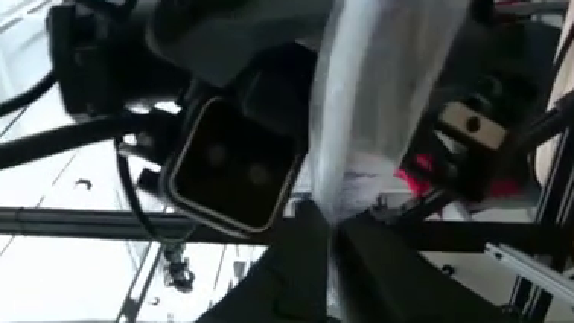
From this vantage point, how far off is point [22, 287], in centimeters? Around 310 centimeters.
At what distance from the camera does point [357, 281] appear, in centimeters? About 8 centimeters from the camera.
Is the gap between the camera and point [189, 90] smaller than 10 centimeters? Nope
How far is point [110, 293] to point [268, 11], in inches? Close to 177 inches.
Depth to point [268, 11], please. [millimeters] Roughly 141 millimeters from the viewpoint.
